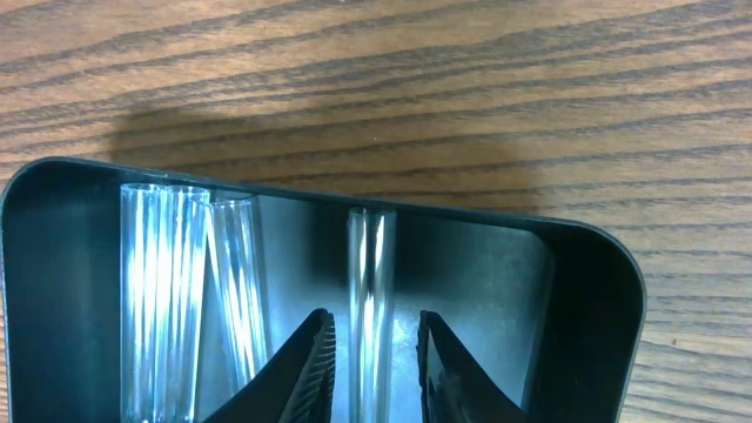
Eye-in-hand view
end effector to the black tray at (x=588, y=276) axial: 2.8 cm
the black tray at (x=588, y=276) left/right from fingers: Right by 6.9 cm
